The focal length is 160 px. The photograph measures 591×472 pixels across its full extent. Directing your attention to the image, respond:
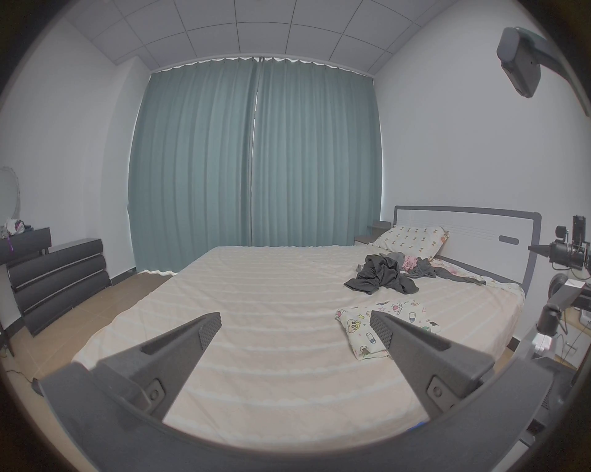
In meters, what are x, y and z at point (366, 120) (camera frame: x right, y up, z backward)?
(0.975, 1.569, -1.749)

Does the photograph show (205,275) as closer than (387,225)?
Yes

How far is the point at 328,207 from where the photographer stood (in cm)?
185.9

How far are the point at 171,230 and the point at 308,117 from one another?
2.130 meters

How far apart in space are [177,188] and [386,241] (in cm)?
232.5

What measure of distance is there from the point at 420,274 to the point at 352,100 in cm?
225.4

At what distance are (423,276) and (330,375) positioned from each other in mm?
852

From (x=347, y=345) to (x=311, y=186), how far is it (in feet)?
5.447

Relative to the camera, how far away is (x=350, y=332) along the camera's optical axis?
0.389m

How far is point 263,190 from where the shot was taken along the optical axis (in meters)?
1.706

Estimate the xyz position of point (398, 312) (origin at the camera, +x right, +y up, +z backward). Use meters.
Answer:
(0.341, -0.253, -0.436)

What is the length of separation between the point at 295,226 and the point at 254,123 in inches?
50.76

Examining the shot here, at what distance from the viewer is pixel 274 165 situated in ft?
5.511

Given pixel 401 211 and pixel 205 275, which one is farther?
pixel 401 211

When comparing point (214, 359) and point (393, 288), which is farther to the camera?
point (393, 288)

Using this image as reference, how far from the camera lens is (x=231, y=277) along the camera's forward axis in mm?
815

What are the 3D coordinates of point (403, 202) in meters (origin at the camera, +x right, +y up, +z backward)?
(1.223, 0.375, -1.552)

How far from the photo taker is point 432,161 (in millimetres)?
1105

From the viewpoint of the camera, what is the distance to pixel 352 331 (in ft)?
1.265

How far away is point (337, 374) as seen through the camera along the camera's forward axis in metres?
0.282

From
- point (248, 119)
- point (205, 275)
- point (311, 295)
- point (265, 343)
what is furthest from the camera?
point (248, 119)

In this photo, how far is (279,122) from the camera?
160.3cm

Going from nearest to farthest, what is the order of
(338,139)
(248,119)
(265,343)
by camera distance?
(265,343), (248,119), (338,139)
